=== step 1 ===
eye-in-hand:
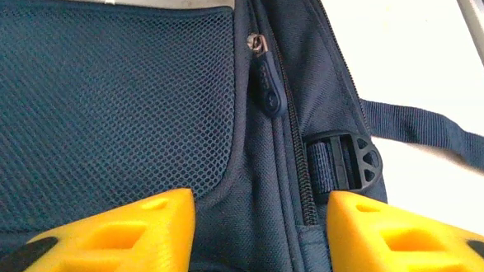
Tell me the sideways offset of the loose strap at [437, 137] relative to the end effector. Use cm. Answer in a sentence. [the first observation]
That's 11 centimetres to the right.
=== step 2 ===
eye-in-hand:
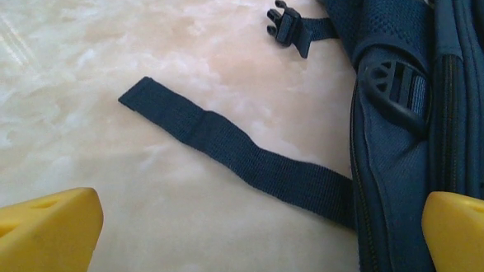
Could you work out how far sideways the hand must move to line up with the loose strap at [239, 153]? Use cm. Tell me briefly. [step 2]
About 1 centimetre to the left, I think.
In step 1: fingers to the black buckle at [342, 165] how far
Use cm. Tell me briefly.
Close to 7 centimetres.
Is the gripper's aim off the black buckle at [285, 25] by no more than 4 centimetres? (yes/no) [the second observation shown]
yes
